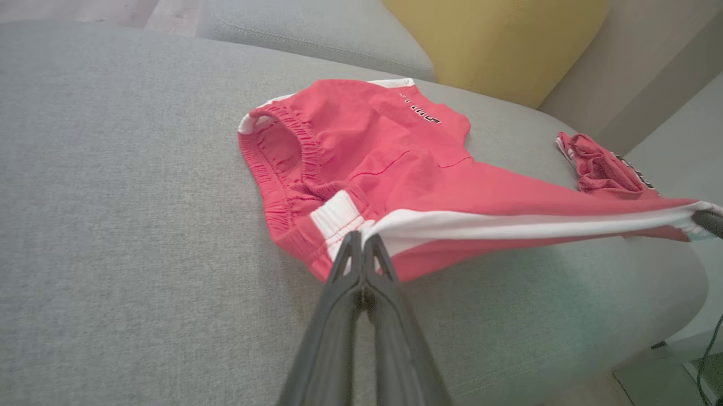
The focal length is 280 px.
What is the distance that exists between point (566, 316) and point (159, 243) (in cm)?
35.9

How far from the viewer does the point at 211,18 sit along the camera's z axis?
1.709 ft

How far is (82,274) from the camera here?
15.2 cm

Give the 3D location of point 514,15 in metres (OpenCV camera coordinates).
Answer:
(0.335, -0.438, 0.584)

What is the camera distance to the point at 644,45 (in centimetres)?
59.1

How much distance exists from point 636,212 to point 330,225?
20.1 centimetres

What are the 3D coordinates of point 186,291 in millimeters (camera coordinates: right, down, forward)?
(-108, 47, 167)

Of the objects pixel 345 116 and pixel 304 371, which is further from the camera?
pixel 345 116

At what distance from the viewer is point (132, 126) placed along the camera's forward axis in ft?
0.72

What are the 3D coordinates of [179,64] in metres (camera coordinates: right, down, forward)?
(-0.202, -0.168, 0.299)

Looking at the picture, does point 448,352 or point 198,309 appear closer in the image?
point 198,309

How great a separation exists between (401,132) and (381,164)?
6.9 centimetres

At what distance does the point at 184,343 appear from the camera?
0.15m

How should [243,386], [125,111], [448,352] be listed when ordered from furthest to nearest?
[125,111]
[448,352]
[243,386]

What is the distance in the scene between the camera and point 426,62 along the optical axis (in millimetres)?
705

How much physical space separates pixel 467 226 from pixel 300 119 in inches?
6.39

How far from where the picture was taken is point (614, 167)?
0.39 metres

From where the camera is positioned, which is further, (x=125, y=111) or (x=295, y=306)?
(x=125, y=111)

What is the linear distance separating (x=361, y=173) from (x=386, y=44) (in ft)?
1.82

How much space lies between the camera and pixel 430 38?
0.79m

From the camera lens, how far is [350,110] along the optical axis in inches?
11.07

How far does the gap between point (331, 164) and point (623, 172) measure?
42.9cm

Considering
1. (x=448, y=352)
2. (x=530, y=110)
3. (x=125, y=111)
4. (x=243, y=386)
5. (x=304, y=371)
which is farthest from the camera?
(x=530, y=110)
